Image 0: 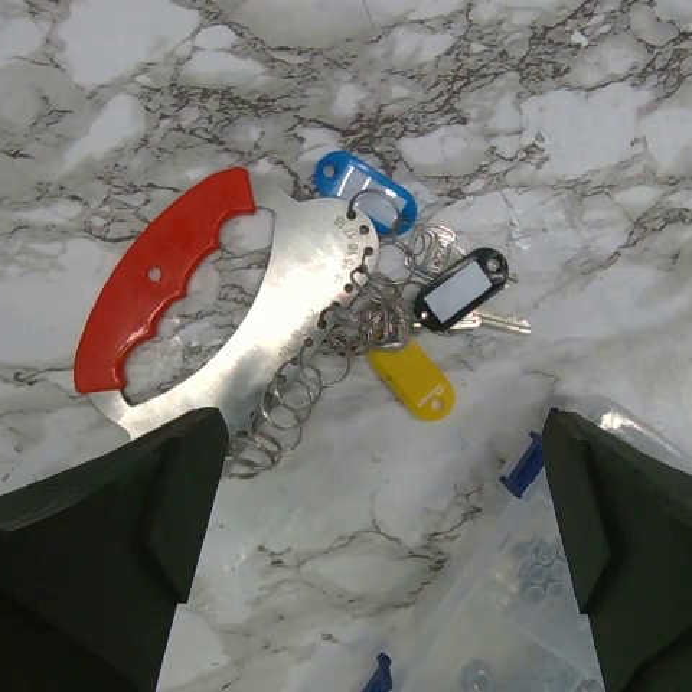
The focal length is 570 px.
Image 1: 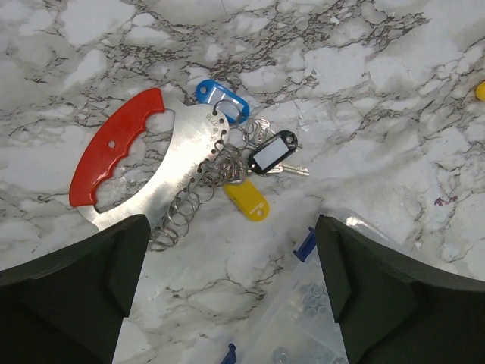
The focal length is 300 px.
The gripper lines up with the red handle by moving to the left.
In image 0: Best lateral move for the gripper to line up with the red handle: left.
